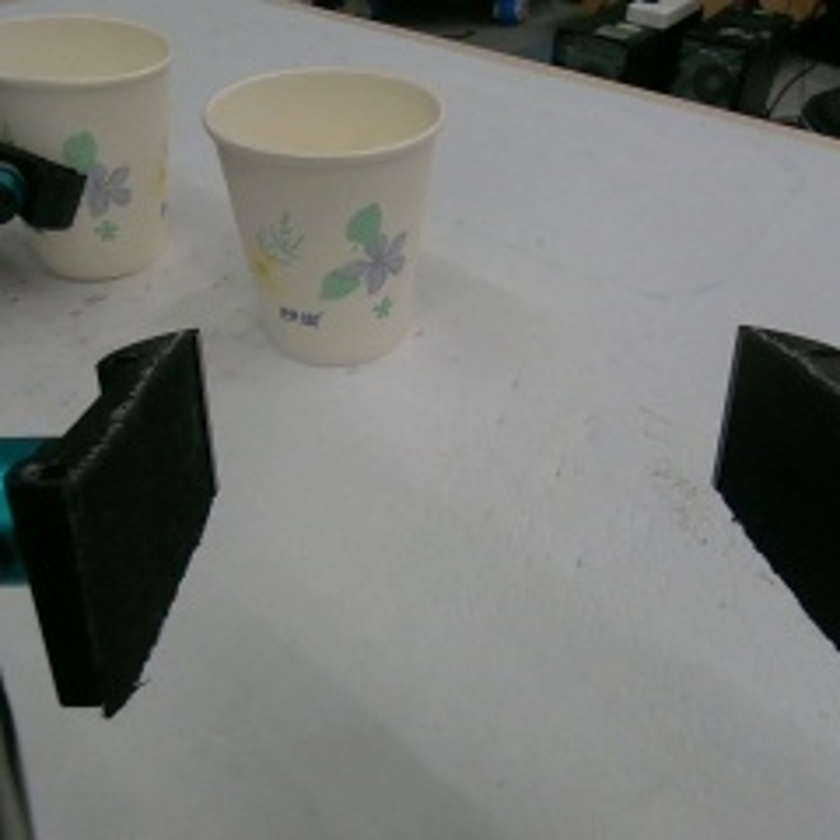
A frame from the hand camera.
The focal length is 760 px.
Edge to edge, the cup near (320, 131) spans 5.9 centimeters.
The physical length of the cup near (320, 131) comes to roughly 9.7 centimeters.
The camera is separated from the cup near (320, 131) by 26.1 centimeters.
